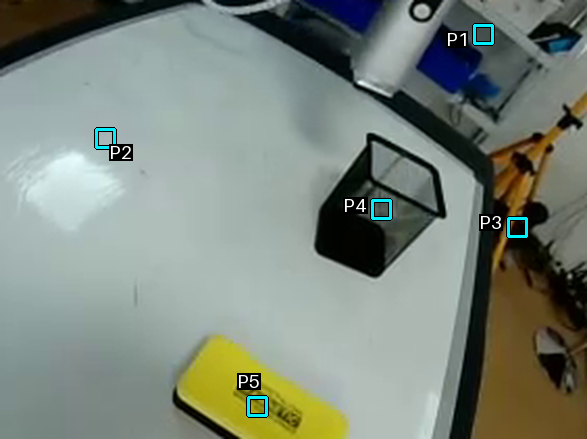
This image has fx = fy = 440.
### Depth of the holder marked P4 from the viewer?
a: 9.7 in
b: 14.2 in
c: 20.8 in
b

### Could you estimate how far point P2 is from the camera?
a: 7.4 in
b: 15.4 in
b

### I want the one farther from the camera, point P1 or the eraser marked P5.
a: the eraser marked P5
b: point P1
b

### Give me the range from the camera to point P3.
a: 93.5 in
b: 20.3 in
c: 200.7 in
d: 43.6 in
a

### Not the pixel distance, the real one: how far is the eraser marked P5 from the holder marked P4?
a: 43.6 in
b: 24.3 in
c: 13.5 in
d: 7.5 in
d

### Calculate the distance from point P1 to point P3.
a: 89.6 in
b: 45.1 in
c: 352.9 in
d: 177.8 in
b

